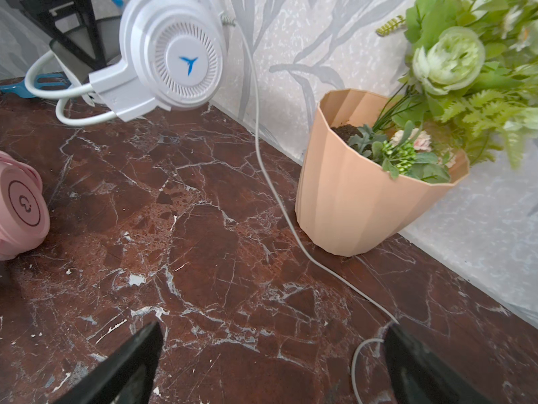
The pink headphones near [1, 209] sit 300 mm from the gripper's fingertips.
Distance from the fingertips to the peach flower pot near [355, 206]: 215 mm.
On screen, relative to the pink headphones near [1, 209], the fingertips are lower.
